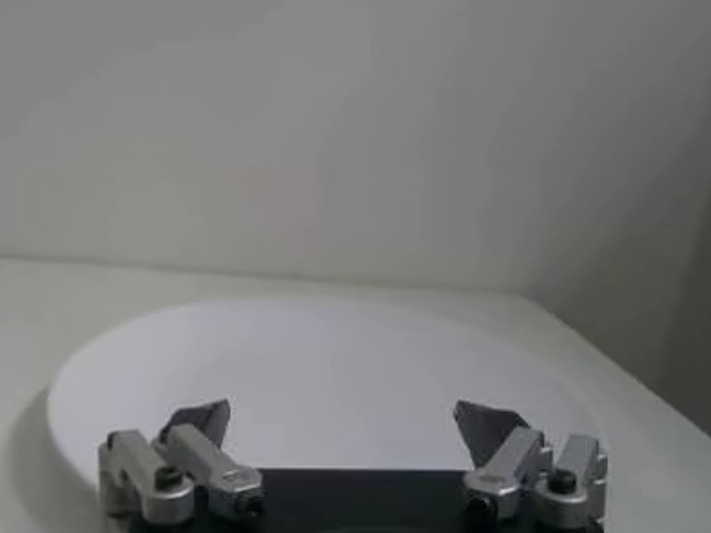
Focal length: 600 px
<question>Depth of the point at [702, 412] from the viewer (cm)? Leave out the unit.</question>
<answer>78.6</answer>
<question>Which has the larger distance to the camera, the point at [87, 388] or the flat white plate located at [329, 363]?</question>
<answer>flat white plate located at [329, 363]</answer>
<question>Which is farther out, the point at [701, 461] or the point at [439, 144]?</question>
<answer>point at [439, 144]</answer>
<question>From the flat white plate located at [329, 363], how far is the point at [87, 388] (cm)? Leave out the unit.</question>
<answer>17.3</answer>
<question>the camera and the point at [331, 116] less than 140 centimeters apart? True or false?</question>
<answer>True.</answer>
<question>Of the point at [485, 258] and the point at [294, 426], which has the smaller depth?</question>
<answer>point at [294, 426]</answer>
